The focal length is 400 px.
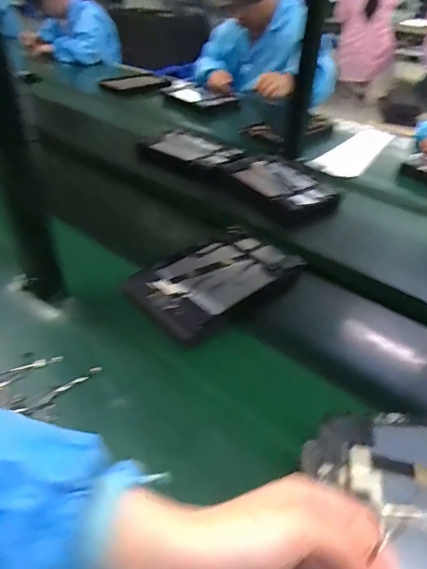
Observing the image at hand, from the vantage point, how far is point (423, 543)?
11.04 inches

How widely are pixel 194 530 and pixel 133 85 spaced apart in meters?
1.81

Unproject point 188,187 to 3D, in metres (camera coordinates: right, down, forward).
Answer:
(-0.068, -0.268, 1.104)

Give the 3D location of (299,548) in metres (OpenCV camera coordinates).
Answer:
(0.045, 0.136, 0.207)

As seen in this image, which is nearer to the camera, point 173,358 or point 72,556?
point 72,556

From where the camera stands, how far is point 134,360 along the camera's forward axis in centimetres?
50.2

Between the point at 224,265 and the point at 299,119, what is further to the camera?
the point at 299,119

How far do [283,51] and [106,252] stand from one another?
3.221 feet

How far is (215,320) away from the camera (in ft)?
1.80

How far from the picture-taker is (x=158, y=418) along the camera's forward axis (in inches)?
18.66

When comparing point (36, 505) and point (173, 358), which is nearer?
point (36, 505)

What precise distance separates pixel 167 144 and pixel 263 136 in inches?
11.01

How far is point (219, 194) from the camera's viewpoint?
108.1 cm

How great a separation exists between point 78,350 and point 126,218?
0.68m

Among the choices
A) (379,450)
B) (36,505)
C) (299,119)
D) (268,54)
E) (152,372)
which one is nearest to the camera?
(36,505)

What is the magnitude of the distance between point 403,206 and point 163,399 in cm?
82.9

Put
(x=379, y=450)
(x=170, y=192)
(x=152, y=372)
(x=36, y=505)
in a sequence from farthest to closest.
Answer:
(x=170, y=192), (x=152, y=372), (x=379, y=450), (x=36, y=505)

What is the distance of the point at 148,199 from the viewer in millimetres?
1140

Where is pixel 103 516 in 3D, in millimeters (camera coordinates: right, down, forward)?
(-59, 124, 215)

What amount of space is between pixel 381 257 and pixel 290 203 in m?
0.30

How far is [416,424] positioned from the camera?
35.2cm

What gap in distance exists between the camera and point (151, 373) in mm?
492

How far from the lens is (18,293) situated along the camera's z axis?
1.923ft
